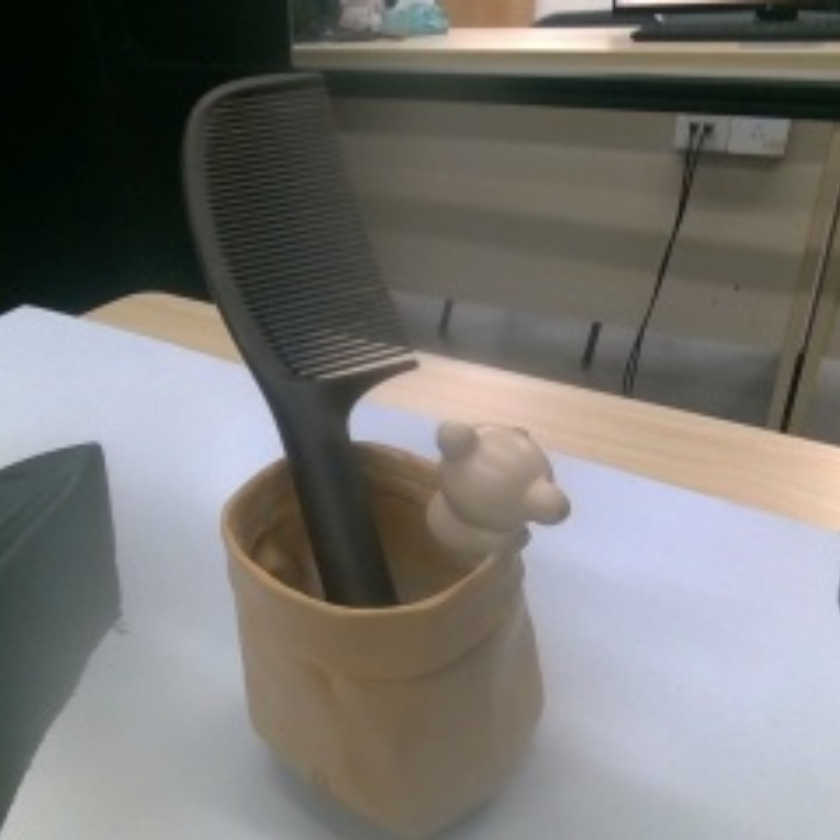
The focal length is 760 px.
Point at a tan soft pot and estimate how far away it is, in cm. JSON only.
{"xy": [397, 691], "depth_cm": 17.2}
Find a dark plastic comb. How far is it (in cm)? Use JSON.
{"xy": [299, 288], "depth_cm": 22.4}
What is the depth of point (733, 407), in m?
1.68
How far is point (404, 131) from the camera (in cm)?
153.3
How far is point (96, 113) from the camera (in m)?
1.29
